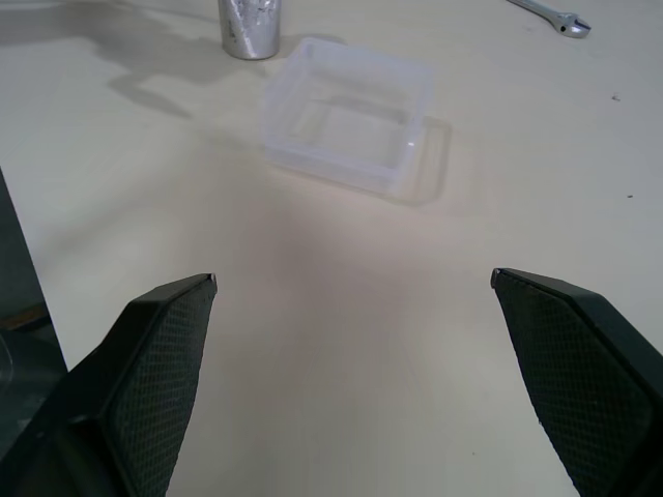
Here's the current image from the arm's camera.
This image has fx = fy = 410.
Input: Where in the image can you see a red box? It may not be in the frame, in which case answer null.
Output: null
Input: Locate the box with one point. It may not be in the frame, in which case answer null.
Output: (347, 114)
